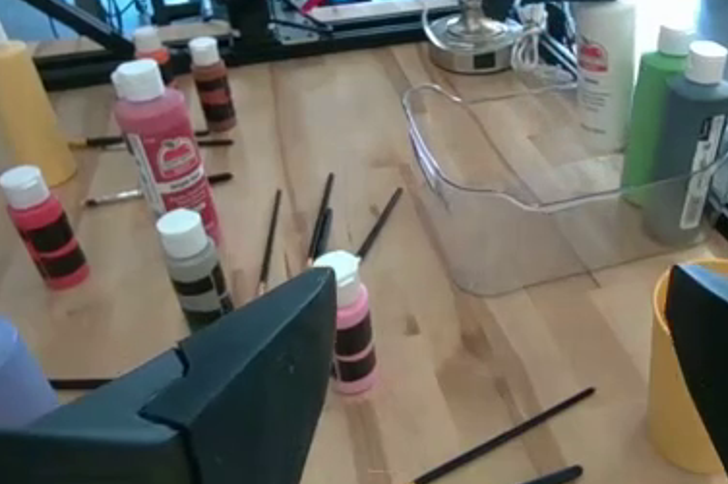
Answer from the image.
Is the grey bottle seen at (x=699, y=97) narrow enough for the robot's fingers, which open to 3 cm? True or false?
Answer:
false
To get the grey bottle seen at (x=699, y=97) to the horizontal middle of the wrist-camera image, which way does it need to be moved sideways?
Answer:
left
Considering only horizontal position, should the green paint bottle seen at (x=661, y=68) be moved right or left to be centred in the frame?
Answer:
left
